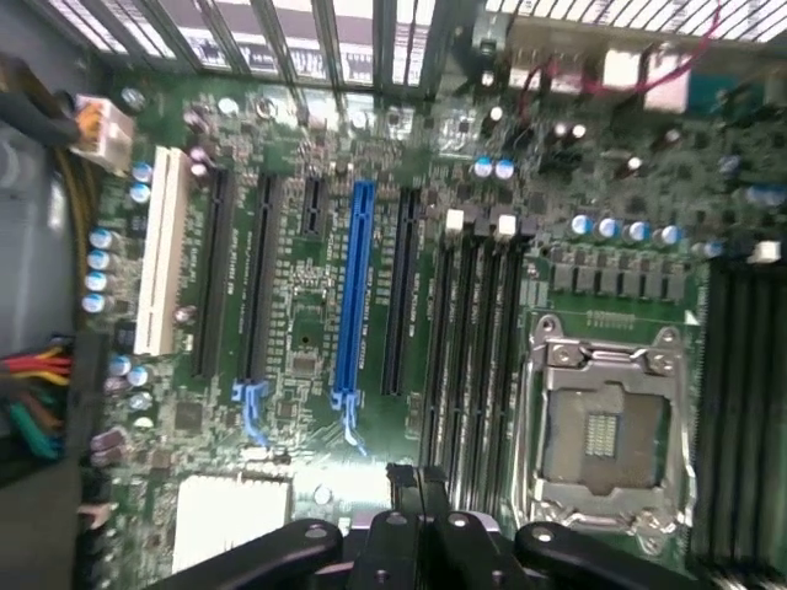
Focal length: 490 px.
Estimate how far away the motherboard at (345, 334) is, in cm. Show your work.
Real size: about 26.5 cm
Endpoints: (103, 331), (702, 340)
Size in pixels = sqrt((702 - 103)^2 + (340 - 331)^2) = 599 px
Depth = focal length * real size / size in pixels = 490 * 26.5 / 599 = 21.7 cm
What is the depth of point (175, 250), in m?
0.204
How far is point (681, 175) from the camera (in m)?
0.220
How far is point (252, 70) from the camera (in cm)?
20.9
